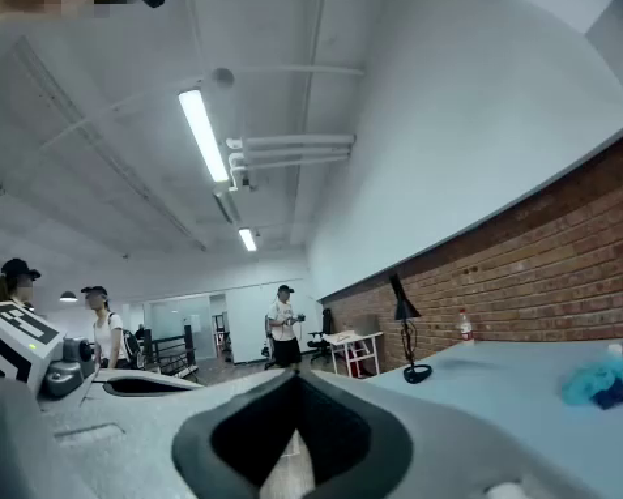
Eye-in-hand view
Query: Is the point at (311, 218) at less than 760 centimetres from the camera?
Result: yes
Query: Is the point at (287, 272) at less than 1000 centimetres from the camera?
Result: yes
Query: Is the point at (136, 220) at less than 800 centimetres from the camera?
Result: yes
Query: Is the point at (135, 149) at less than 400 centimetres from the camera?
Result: yes
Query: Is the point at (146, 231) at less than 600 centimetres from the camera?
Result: yes
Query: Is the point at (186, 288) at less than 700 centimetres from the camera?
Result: yes
